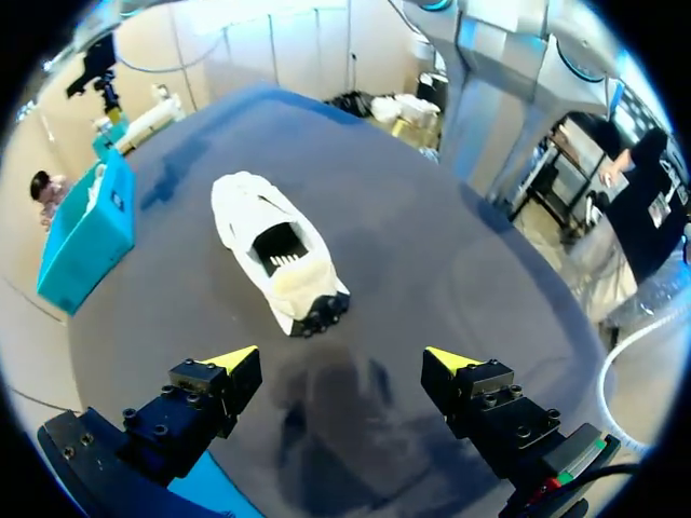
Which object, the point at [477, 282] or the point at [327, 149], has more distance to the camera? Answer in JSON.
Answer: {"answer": "point at [327, 149]"}
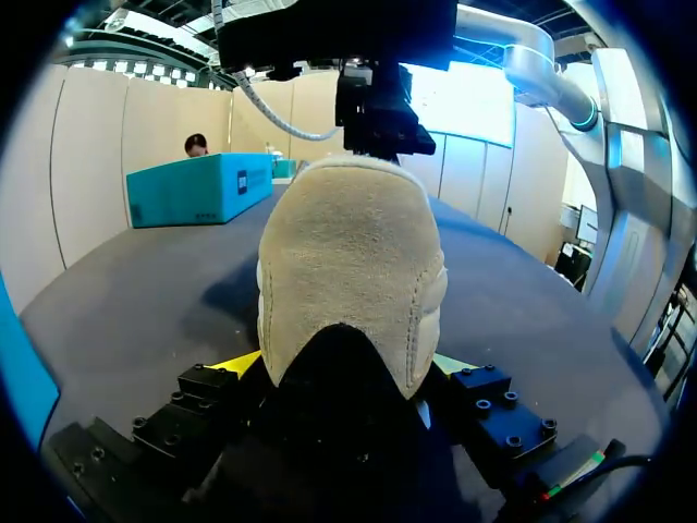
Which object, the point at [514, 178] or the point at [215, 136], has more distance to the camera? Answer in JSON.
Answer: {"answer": "point at [215, 136]"}
